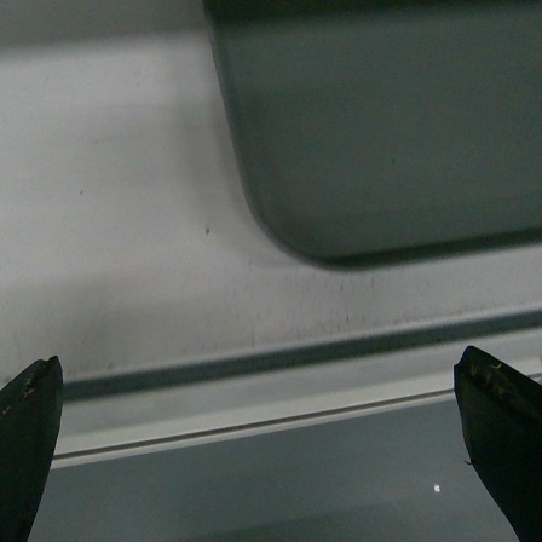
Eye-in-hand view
Q1. Which side of the fingers is the tray located at (407, 120) on, and how far over?
A1. 65 mm to the right

Q2. Along the hand's up/down axis, how far is the tray located at (407, 120) from the gripper's pointing line?
A2. 22 mm up

